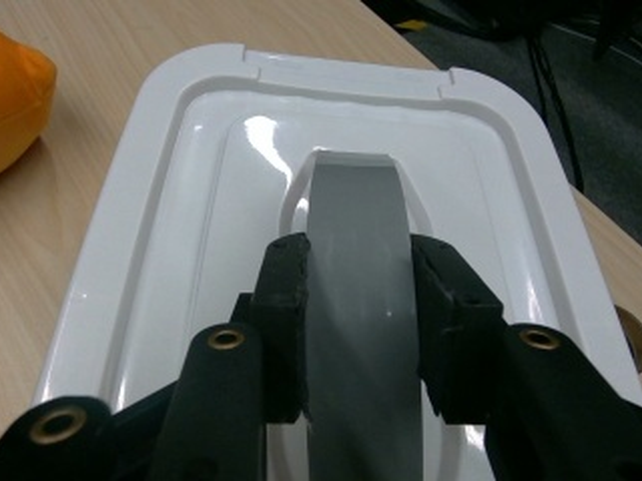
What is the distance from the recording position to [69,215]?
0.29 metres

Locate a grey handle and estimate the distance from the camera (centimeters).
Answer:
(356,249), 10.0 centimeters

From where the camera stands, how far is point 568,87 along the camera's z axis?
1.47 metres

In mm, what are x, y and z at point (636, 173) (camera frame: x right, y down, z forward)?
(949, -202, 1306)

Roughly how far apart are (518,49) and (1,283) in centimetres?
172.7

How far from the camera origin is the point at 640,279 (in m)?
0.33

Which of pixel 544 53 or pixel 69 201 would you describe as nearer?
pixel 69 201

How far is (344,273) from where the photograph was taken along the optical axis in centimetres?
9.5

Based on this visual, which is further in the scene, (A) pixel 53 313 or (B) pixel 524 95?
(B) pixel 524 95

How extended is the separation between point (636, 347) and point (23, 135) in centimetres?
42.4

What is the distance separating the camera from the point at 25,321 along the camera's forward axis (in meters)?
0.25

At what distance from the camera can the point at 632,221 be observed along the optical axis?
1205mm

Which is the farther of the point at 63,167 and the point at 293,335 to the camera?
the point at 63,167

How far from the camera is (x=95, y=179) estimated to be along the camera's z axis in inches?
11.95

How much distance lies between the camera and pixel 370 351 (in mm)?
89

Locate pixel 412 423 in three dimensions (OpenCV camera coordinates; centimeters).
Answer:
(1.8, 3.7, 8.7)

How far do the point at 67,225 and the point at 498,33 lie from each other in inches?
65.52

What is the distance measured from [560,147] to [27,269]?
4.648 ft
